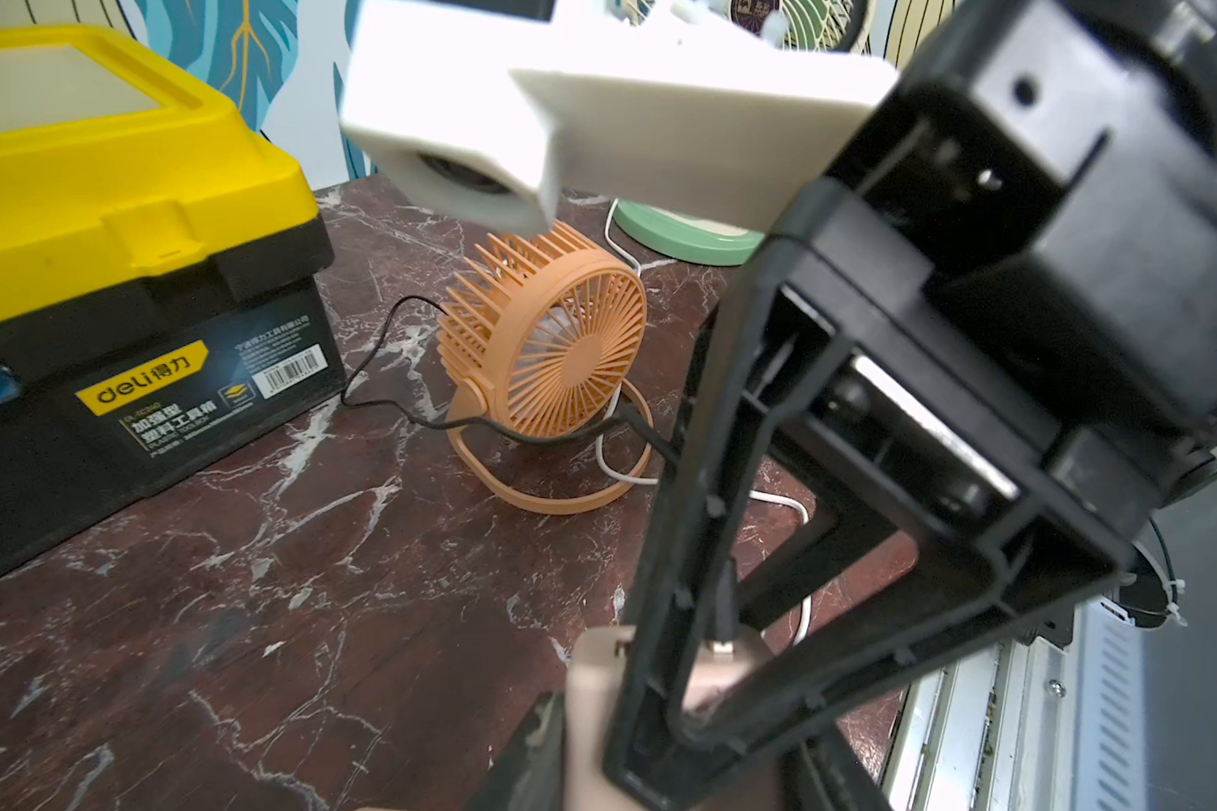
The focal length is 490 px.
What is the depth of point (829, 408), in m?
0.065
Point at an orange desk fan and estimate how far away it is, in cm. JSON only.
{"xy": [544, 321], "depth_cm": 29.1}
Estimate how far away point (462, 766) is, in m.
0.241
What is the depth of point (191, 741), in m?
0.230
